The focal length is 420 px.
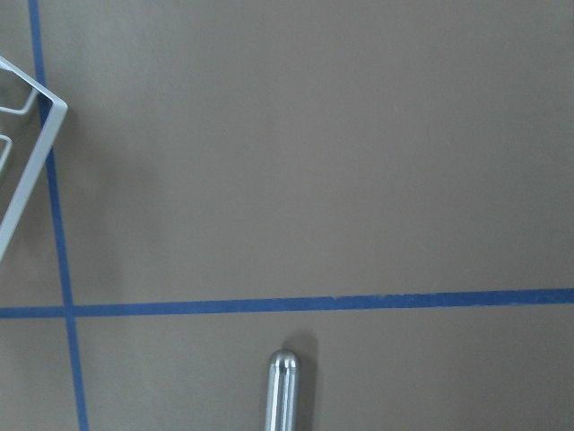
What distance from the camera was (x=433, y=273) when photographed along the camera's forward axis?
284 mm

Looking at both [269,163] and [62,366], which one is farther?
[62,366]

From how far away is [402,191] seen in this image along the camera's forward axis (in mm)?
286

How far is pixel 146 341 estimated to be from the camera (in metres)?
0.344

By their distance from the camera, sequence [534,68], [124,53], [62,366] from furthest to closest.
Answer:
[62,366], [124,53], [534,68]

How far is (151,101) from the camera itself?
33.0cm

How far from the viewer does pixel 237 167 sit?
1.033 feet

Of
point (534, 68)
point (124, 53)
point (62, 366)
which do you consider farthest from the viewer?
point (62, 366)

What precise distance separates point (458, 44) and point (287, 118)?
12.3cm

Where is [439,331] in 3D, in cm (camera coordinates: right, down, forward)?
(10.4, 7.8, 28.5)

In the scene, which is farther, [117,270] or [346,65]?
[117,270]

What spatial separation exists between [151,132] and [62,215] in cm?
11.1

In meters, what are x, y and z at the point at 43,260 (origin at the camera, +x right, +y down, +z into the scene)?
(-0.214, 0.038, 0.365)

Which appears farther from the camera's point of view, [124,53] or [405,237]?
[124,53]

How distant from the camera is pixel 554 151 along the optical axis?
0.261 metres

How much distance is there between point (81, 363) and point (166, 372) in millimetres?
83

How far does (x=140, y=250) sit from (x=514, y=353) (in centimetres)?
28.4

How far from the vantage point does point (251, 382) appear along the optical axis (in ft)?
1.056

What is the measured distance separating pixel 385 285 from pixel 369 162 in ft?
0.286

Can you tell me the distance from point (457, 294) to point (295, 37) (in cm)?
21.2

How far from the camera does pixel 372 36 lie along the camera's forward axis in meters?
0.285

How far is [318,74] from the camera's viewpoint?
0.295m

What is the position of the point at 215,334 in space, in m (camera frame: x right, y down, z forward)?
(-0.056, 0.091, 0.328)
